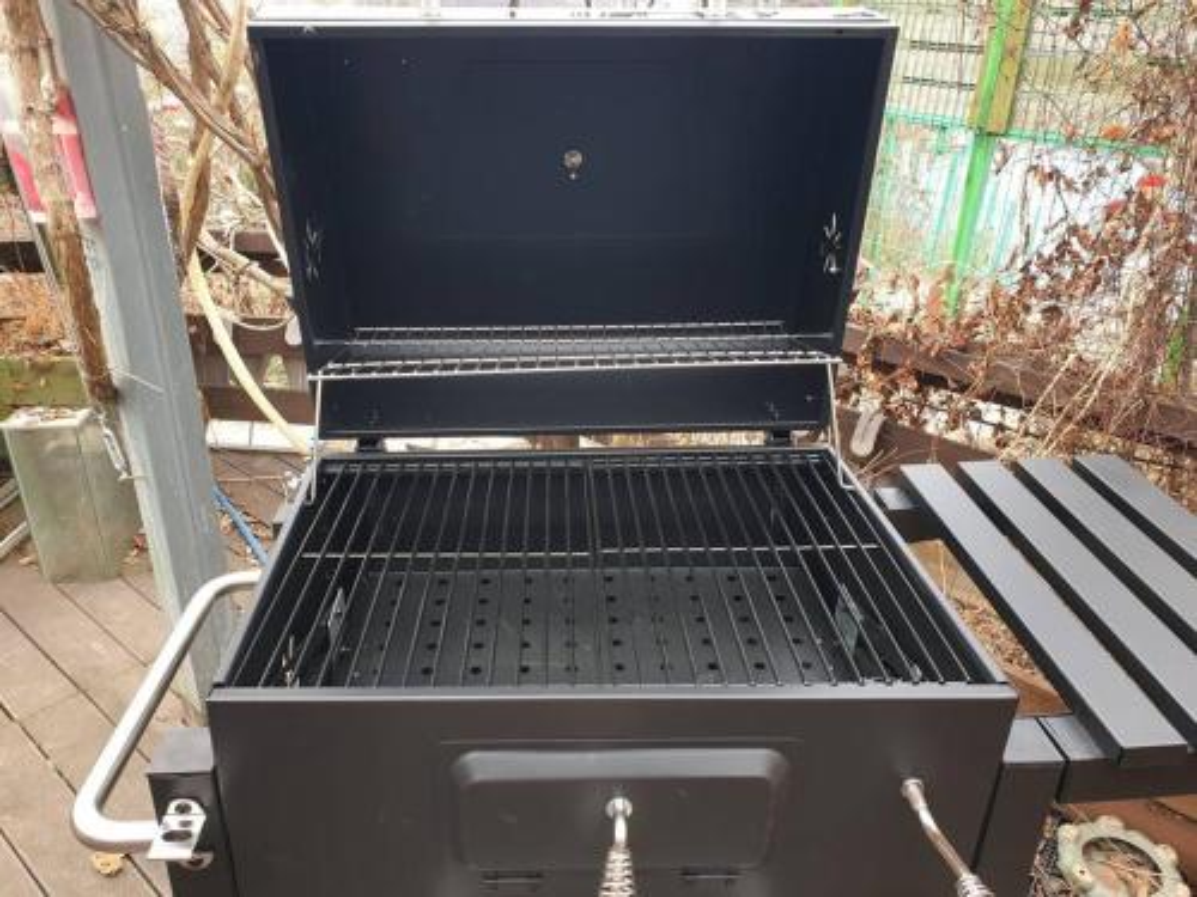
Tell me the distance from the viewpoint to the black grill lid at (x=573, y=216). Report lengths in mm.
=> 1193
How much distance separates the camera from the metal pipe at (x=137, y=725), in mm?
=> 936
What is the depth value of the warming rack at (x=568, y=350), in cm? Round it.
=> 123
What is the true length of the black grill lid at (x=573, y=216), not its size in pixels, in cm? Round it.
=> 58
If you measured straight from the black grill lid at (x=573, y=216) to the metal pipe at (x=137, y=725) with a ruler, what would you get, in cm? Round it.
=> 63
